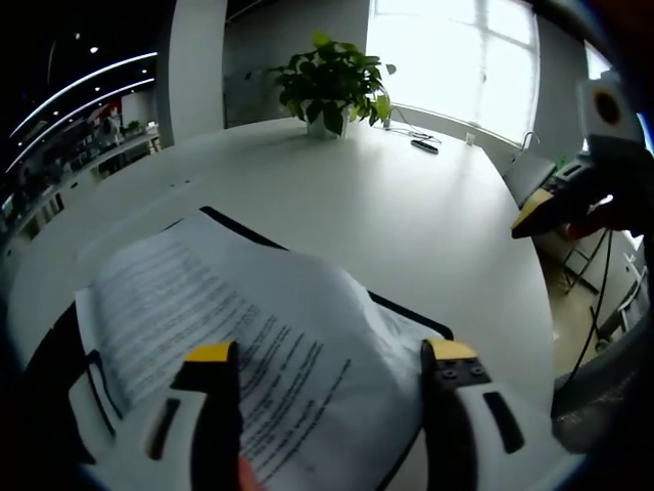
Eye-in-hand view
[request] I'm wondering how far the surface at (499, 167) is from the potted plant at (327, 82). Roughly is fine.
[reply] 1946 mm
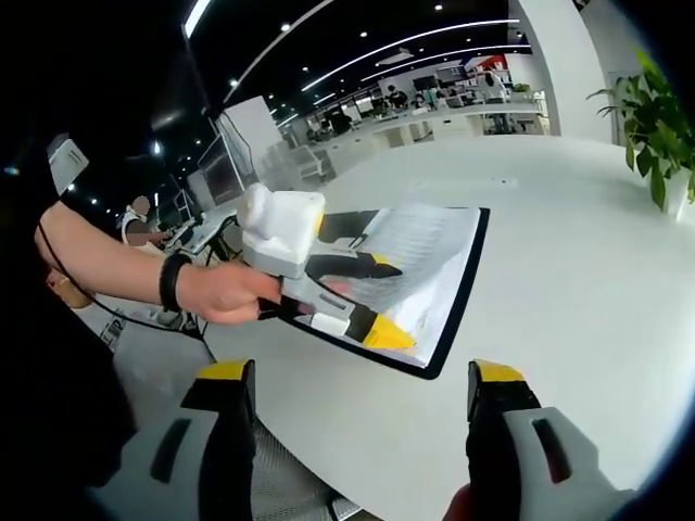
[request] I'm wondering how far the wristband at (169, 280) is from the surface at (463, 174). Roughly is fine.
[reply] 635 mm
